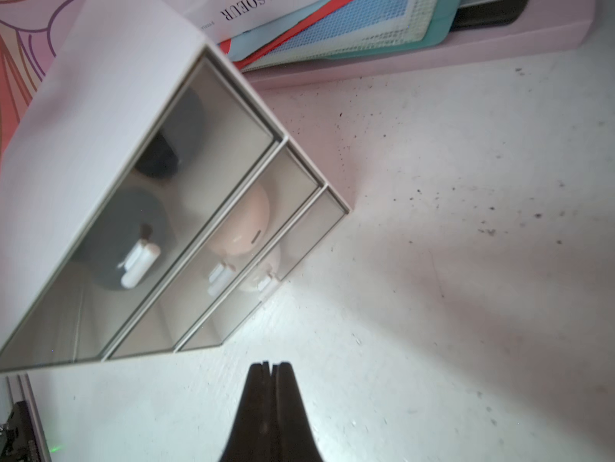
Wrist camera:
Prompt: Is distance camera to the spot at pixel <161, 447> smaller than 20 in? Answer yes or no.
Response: yes

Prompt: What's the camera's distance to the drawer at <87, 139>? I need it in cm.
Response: 9.5

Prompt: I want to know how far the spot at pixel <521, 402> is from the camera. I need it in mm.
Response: 136

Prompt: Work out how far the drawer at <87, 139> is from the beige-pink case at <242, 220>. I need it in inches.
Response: 2.9

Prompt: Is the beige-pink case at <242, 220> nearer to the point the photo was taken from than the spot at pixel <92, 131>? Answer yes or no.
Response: no

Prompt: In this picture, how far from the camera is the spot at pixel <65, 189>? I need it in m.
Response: 0.095

